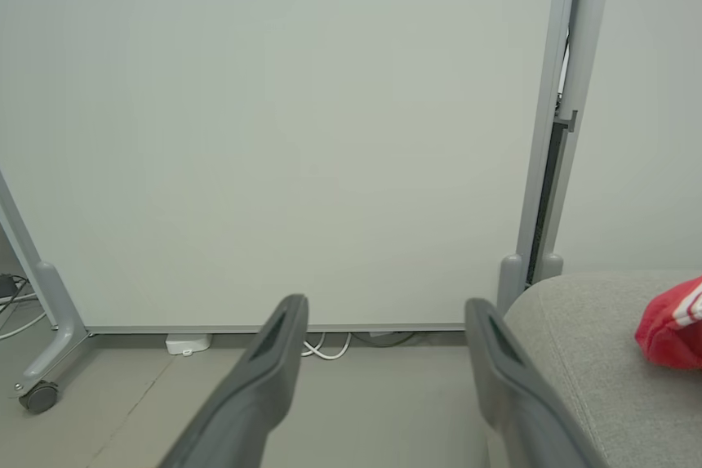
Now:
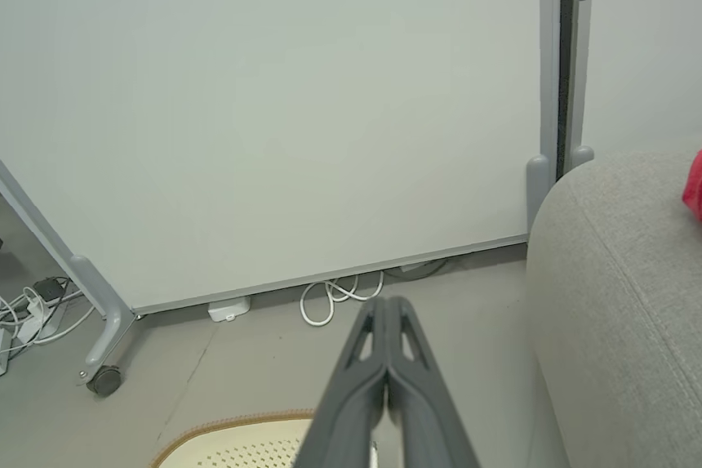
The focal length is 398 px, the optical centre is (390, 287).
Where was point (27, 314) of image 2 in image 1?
out of view
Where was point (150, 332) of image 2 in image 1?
[99, 353]
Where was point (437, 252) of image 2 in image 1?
[407, 325]
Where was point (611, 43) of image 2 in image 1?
[591, 172]
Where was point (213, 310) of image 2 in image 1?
[171, 342]
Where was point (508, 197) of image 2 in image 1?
[482, 286]
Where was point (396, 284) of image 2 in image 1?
[361, 348]
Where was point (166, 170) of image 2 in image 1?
[160, 200]
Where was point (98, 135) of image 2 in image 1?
[100, 154]
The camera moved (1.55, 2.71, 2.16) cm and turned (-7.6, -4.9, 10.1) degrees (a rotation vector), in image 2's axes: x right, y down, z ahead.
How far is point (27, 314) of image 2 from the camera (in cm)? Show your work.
Match in image 1: out of view, so can't triangulate
Depth ~ 114.0 cm
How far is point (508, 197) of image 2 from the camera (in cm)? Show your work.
Match in image 1: (482, 286)
Lens distortion: small
Without the rotation = (482, 286) rotated by (7.6, 4.9, -10.1) degrees = (513, 213)
Shift in y = 213 - 197 = 16 px
Pixels from centre = 213 - 287 = -74 px
Depth = (focal length * move down - pixels from centre * move ahead) / shift = (398 * 2.71 - (-74) * 2.16) / 16 = (1078.58 - (-159.84)) / 16 = 1238.42 / 16 = 77.4 cm
